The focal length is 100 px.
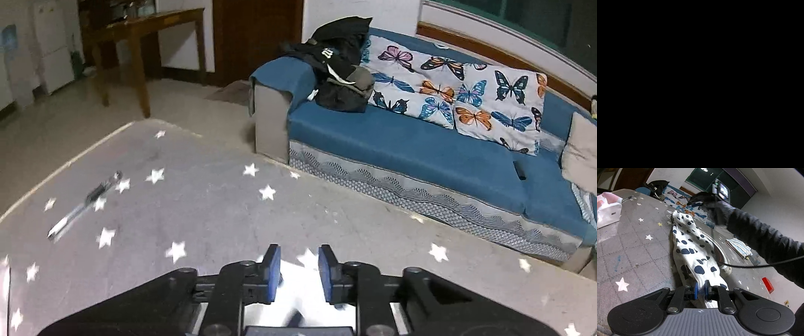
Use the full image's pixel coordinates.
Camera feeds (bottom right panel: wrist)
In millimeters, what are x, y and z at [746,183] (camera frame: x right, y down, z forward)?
(1512, -2505, 2237)

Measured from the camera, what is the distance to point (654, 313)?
49 millimetres

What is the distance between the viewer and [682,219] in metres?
0.452

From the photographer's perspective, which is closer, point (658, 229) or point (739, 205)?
point (658, 229)

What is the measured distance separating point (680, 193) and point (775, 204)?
8.380 feet

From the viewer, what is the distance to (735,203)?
9.148 feet

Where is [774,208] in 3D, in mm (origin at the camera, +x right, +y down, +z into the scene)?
(2051, -1426, 1846)

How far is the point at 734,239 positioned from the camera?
85.8 cm

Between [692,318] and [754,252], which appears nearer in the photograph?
[692,318]

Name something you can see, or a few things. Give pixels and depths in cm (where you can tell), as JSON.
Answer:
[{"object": "round rimmed plate", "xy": [721, 257], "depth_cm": 46.3}, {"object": "folded striped cloth", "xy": [739, 246], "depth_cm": 72.1}, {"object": "grey star-print table", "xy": [636, 245], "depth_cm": 19.2}, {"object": "white tissue pack", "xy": [607, 210]}]

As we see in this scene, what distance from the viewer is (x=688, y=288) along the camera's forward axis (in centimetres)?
10.8

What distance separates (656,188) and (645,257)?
1.684m

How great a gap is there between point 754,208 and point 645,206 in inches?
125.65

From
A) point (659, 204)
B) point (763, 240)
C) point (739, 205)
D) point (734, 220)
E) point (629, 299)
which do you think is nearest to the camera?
point (629, 299)

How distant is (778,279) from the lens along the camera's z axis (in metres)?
1.469

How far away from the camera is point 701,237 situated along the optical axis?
443 millimetres

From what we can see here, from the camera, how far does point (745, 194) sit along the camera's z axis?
2.559 m

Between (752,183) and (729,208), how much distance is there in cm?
341.7
